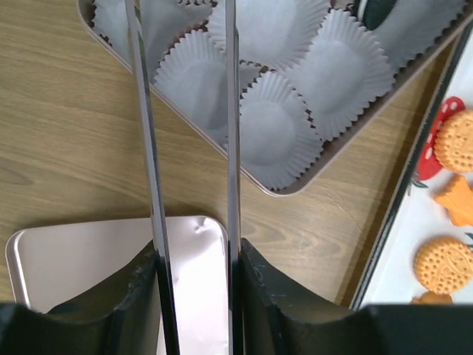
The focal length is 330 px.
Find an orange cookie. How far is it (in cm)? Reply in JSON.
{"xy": [443, 263], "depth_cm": 27.6}
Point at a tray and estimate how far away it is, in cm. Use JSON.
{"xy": [415, 219], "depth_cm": 27.6}
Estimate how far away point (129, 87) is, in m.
0.254
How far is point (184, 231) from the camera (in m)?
0.279
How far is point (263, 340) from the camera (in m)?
0.081
